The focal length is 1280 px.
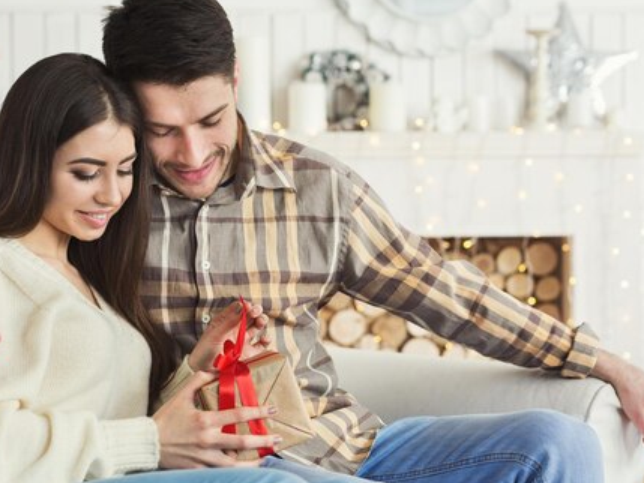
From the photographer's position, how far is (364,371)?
232 centimetres

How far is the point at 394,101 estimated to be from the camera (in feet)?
12.8

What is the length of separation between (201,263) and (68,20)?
2.25 meters

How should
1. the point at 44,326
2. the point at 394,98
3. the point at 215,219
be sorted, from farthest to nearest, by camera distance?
the point at 394,98
the point at 215,219
the point at 44,326

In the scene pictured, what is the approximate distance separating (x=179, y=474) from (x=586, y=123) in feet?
9.03

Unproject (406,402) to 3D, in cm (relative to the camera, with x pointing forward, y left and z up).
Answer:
(223, -15, -28)

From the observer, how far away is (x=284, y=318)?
2024 millimetres

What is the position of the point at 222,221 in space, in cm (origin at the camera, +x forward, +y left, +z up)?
(199, 15, 3)

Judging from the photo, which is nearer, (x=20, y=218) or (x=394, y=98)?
(x=20, y=218)

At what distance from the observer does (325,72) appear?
399 cm

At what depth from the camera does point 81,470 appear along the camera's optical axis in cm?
156

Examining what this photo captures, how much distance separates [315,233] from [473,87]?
2.18m

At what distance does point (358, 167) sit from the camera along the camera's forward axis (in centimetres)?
391

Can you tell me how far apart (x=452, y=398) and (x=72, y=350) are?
75 centimetres

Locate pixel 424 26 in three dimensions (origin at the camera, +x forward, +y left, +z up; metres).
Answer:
(4.07, -0.32, 0.68)

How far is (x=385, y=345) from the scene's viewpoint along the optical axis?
4051 mm

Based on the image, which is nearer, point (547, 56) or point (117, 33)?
point (117, 33)

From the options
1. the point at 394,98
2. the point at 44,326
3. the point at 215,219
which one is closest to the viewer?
the point at 44,326

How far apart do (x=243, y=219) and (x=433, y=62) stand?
222 centimetres

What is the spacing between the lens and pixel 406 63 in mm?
4095

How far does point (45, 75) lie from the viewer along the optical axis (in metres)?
1.73

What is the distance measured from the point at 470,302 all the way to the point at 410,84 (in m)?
2.10
